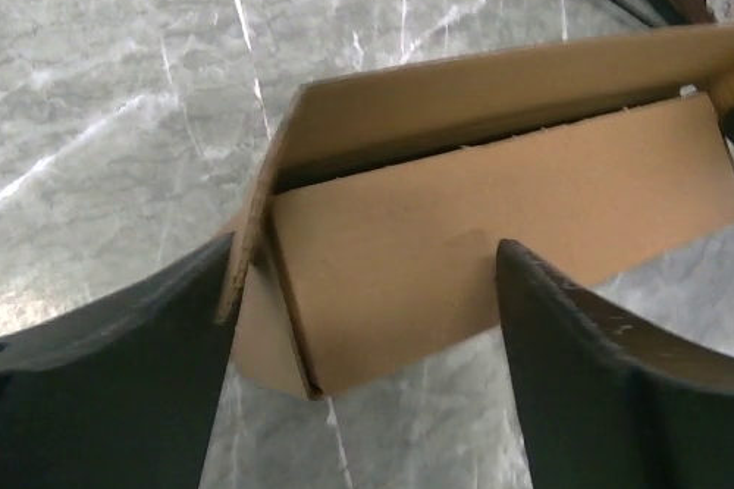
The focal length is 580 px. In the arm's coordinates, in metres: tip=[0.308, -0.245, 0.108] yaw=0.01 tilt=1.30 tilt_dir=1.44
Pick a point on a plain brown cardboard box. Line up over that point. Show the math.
Plain brown cardboard box: at (568, 149)
Where the gripper would land: (370, 249)
Gap right in the picture ~ 0.058 m
Gap up in the picture ~ 0.035 m
Picture right, in the arm's axes = (cos(yaw), sin(yaw)) = (cos(0.01), sin(0.01)) = (1.000, 0.010)
Picture up, in the arm's axes = (-sin(yaw), cos(yaw)) = (-0.010, 1.000)
Move = gap right * picture right + gap up * picture up = 0.058 * (1.000, 0.010) + 0.035 * (-0.010, 1.000) = (0.058, 0.036) m
Target = tip + move = (0.308, -0.245) + (0.058, 0.036) = (0.366, -0.209) m
Length of the move = sqrt(0.058**2 + 0.036**2) = 0.068 m
Lined up already (within 0.02 m)? 0.068 >= 0.02, so no
